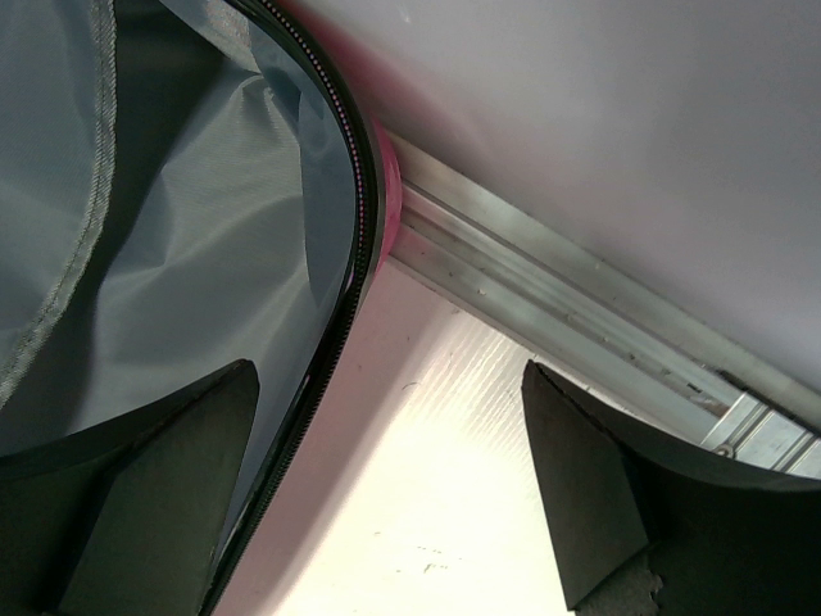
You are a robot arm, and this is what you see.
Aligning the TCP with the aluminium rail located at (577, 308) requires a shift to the right.
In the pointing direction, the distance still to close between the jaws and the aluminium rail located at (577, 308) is 0.088 metres.
